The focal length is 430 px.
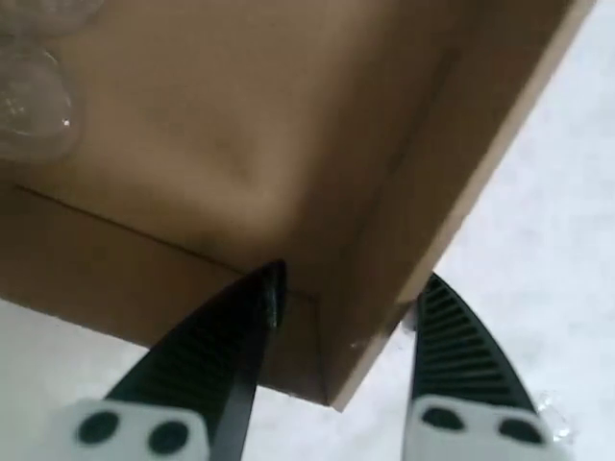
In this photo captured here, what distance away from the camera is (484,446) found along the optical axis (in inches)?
2.82

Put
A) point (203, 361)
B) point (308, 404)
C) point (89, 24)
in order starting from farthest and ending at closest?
point (308, 404) > point (89, 24) > point (203, 361)

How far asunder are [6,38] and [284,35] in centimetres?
8.4

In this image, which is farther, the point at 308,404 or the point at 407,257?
the point at 308,404

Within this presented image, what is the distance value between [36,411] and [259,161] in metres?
0.147

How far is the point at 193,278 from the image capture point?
0.501ft

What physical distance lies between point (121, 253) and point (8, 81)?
6.3 centimetres

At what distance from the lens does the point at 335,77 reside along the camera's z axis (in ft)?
0.454

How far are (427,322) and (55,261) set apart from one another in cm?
10.9

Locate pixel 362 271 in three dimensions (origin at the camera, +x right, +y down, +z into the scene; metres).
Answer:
(0.015, 0.013, 0.139)

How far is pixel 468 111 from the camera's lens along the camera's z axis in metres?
0.110

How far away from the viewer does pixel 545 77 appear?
0.086m

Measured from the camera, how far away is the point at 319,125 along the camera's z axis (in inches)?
5.67

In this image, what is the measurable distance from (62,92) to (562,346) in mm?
203

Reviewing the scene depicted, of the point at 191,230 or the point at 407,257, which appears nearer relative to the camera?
the point at 407,257

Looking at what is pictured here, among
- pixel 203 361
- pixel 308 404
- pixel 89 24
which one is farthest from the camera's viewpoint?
pixel 308 404

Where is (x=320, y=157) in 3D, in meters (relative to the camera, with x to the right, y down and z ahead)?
(0.002, -0.025, 0.148)

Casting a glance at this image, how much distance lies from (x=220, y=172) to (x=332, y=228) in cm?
4.4

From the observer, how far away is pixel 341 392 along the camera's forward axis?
121 millimetres

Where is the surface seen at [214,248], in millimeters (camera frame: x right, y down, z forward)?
(-38, 7, 162)

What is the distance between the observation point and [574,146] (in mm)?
145

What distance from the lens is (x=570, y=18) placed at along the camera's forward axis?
0.083m
